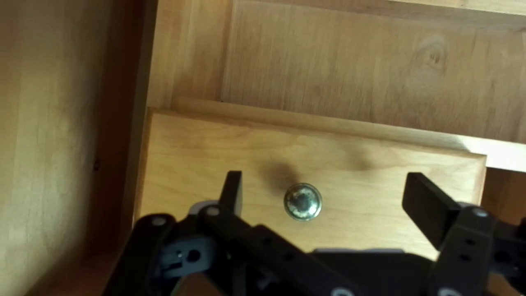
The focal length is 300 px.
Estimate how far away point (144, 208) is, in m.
0.19
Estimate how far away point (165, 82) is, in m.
0.20
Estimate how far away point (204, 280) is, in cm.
29.9
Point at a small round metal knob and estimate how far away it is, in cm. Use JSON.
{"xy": [302, 200], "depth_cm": 16.3}
